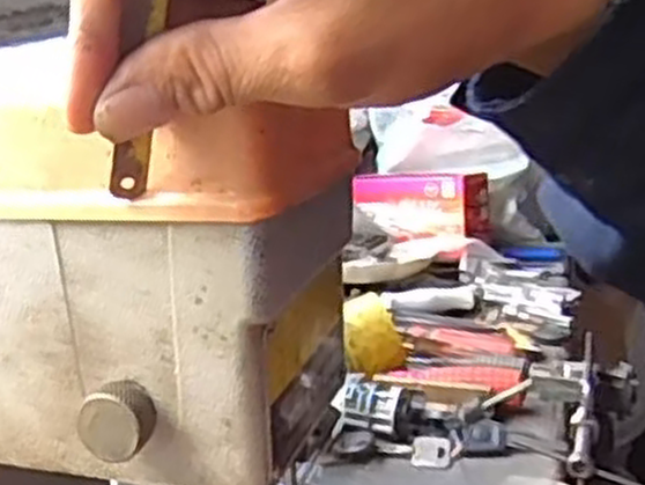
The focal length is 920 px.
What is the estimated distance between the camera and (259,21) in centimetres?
22.7

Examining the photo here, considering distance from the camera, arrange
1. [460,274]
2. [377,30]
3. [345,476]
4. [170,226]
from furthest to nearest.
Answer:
1. [460,274]
2. [345,476]
3. [170,226]
4. [377,30]

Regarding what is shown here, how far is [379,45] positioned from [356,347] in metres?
0.534

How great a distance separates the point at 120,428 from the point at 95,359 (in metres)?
0.028

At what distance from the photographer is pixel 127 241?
278 mm

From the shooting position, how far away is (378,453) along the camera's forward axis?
0.663 metres

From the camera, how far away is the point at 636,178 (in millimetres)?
274

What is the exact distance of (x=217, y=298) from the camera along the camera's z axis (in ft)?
0.902

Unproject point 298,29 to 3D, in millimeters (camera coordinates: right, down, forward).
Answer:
(-6, -51, 223)

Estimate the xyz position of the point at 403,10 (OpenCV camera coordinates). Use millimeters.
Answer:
(19, -55, 224)

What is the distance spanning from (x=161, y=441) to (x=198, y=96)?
0.119 m

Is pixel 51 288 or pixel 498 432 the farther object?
pixel 498 432

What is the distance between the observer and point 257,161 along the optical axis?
26.6cm

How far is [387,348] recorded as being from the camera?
753mm

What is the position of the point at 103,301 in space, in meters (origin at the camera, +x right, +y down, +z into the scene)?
(-0.069, 0.019, 0.287)

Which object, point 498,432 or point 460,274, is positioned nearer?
point 498,432

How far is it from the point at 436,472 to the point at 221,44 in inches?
18.41

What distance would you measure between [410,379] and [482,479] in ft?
0.328

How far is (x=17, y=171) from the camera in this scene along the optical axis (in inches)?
11.16

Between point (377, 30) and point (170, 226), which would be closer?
point (377, 30)

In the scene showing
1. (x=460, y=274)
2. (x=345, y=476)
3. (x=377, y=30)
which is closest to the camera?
(x=377, y=30)

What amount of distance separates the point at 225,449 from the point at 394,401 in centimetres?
41.3

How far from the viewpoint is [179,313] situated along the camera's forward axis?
0.280 metres
